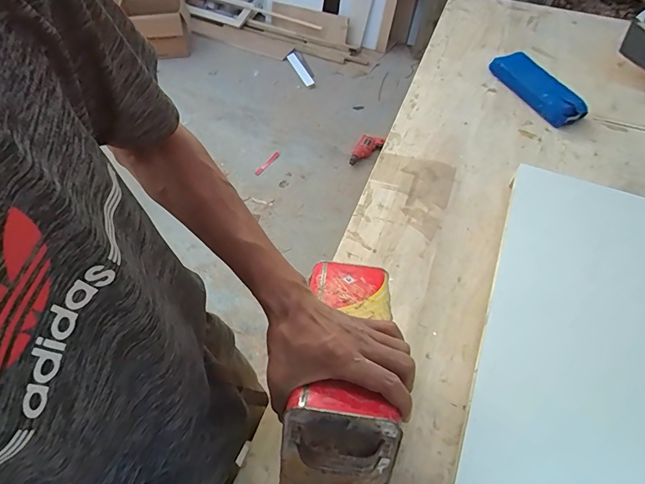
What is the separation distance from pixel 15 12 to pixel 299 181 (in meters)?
1.74

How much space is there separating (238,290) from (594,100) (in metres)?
1.23

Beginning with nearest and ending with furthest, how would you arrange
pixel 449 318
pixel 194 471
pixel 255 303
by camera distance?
pixel 194 471 → pixel 449 318 → pixel 255 303

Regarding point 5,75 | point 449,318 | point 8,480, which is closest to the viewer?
point 5,75

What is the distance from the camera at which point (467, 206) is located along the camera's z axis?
2.743 ft

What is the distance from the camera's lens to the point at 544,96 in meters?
1.00

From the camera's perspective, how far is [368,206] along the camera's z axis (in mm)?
813

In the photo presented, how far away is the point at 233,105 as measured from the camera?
228.9 centimetres

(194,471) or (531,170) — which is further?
(531,170)

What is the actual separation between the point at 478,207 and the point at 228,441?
640 mm

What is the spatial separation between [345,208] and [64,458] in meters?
1.65

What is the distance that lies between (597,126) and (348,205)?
1017 mm

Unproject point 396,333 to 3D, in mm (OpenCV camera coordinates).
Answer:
(74, 92, 407)

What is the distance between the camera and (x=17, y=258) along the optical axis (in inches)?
7.17

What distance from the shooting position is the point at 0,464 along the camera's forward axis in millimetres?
194

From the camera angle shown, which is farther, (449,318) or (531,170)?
(531,170)

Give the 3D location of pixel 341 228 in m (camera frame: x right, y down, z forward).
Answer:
(0.083, -0.059, 1.799)

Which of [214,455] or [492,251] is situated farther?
[492,251]

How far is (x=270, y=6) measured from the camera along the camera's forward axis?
2.56 m

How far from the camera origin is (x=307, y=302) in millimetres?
397

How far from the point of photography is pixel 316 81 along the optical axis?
7.723 feet

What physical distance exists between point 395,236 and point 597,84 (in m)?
0.78

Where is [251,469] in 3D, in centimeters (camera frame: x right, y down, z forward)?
(-9.8, 31.0, 54.5)
